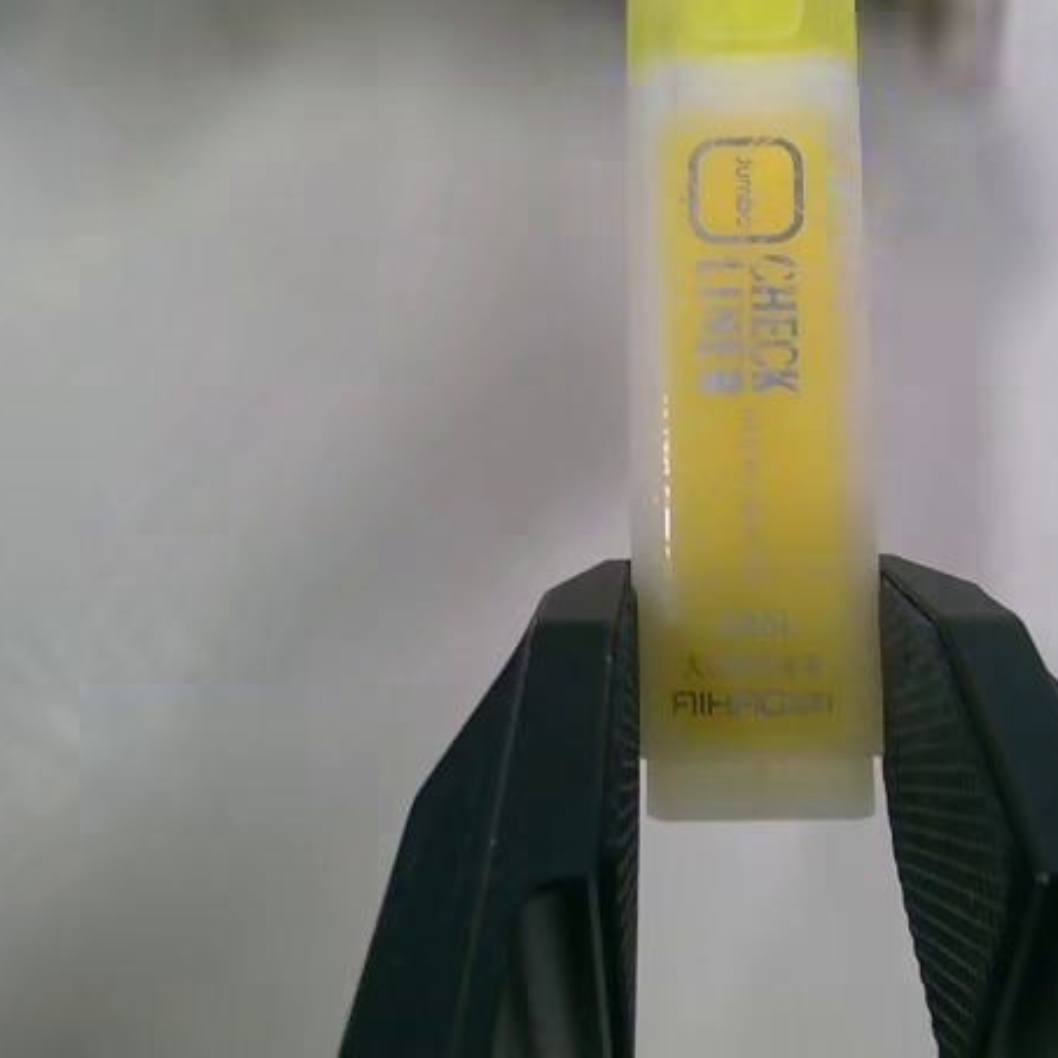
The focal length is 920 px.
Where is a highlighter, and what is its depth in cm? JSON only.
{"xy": [748, 384], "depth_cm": 9.0}
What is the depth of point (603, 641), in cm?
7.5
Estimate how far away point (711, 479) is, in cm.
9.0
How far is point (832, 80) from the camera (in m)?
0.095
